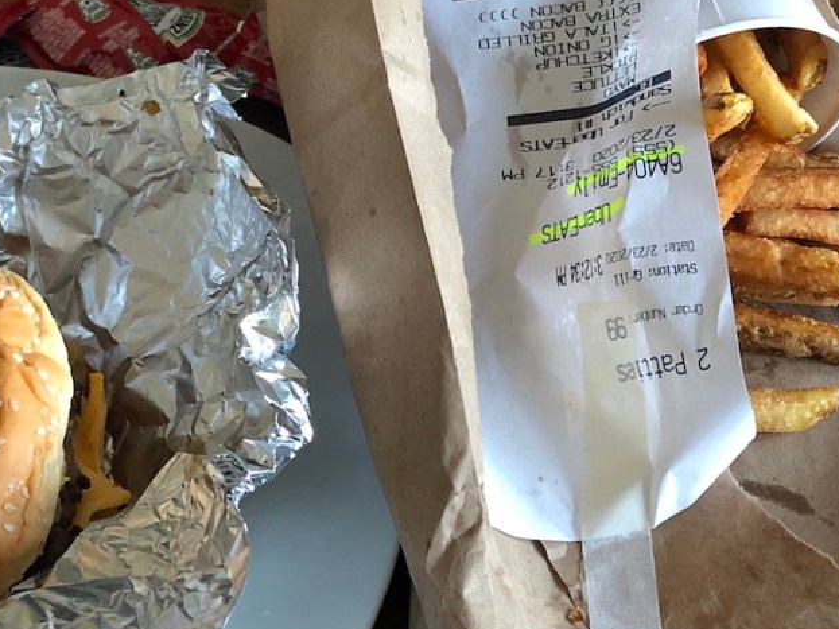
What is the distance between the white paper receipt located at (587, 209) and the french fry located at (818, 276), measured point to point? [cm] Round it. 7cm
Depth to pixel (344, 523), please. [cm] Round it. 45cm
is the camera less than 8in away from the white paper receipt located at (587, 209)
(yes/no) No
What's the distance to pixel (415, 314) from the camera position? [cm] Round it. 41cm
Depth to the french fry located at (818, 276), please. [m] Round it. 0.48m
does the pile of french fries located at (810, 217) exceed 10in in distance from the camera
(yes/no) Yes
